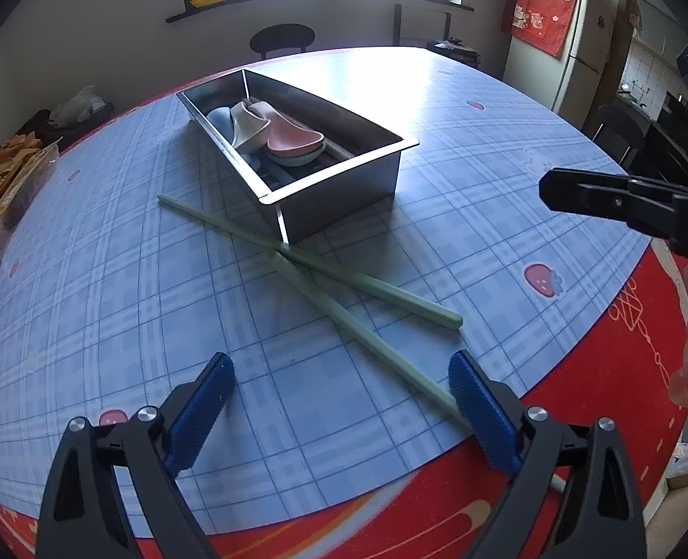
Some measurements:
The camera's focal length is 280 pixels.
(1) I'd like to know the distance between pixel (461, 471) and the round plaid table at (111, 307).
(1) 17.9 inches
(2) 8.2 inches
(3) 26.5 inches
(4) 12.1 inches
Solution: (2) 8.2 inches
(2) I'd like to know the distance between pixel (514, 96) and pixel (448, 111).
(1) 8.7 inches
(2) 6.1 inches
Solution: (1) 8.7 inches
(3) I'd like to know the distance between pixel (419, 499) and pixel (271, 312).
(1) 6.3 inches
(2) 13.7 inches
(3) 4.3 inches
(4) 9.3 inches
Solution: (3) 4.3 inches
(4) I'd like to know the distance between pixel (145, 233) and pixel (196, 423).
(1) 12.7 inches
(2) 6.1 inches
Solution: (2) 6.1 inches
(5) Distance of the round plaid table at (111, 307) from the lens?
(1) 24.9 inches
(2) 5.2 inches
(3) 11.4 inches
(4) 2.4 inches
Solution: (2) 5.2 inches
